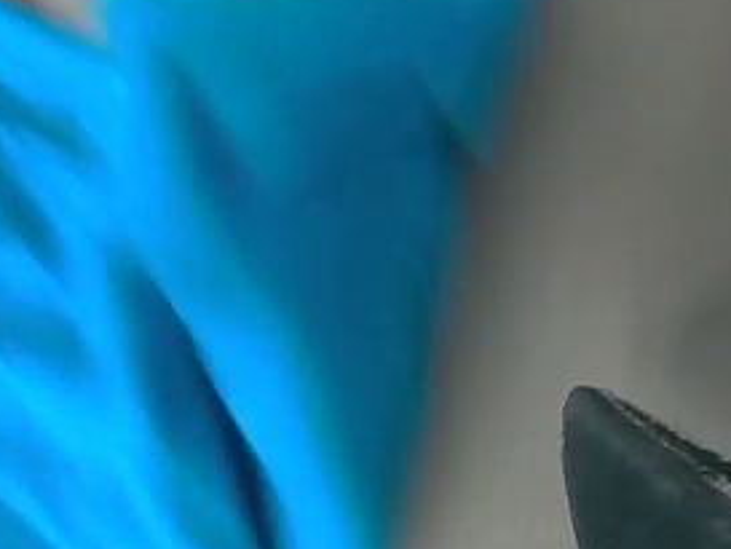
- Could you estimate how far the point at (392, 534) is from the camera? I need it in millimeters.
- ~189 millimeters.
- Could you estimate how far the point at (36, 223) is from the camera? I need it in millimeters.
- ~233 millimeters.
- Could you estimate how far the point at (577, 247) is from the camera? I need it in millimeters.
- ~161 millimeters.
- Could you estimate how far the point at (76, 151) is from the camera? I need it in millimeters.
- ~220 millimeters.
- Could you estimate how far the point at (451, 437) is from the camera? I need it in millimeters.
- ~181 millimeters.
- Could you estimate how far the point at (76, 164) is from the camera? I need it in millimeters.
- ~220 millimeters.
